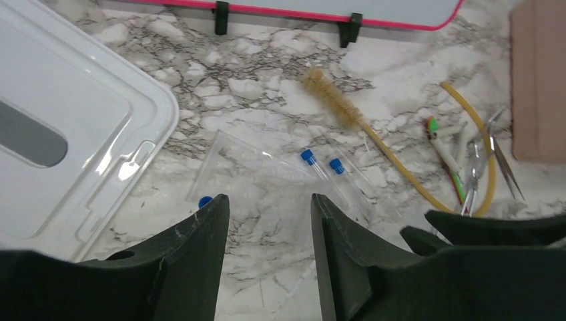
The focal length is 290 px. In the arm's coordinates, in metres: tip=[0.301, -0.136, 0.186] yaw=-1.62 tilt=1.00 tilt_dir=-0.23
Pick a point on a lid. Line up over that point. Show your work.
Lid: at (89, 114)
Where the gripper would land: (233, 197)
Error right in the image ≈ -0.137 m
Error up in the image ≈ 0.078 m
Image right, in the arm's axes = (cos(yaw), sin(yaw)) = (cos(-1.62), sin(-1.62)) = (-0.049, -0.999)
Image up, in the arm's axes = (-sin(yaw), cos(yaw)) = (0.999, -0.049)
Move = error right × image right + error up × image up = -0.137 × (-0.049, -0.999) + 0.078 × (0.999, -0.049) = (0.085, 0.133) m
Goal = tip + move = (0.301, -0.136) + (0.085, 0.133) = (0.386, -0.003) m
Distance to move = √(0.085² + 0.133²) = 0.158 m
Lined up before the move (within 0.02 m)? 0.158 ≥ 0.02, so no
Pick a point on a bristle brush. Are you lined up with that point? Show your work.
Bristle brush: at (348, 115)
Where the gripper would land: (233, 197)
Error right in the image ≈ 0.129 m
Error up in the image ≈ 0.094 m
Image right, in the arm's axes = (cos(yaw), sin(yaw)) = (cos(-1.62), sin(-1.62)) = (-0.049, -0.999)
Image up, in the arm's axes = (-sin(yaw), cos(yaw)) = (0.999, -0.049)
Move = error right × image right + error up × image up = 0.129 × (-0.049, -0.999) + 0.094 × (0.999, -0.049) = (0.088, -0.133) m
Goal = tip + move = (0.301, -0.136) + (0.088, -0.133) = (0.389, -0.269) m
Distance to move = √(0.088² + (-0.133)²) = 0.159 m
Lined up (within 0.02 m)? 0.159 ≥ 0.02, so no
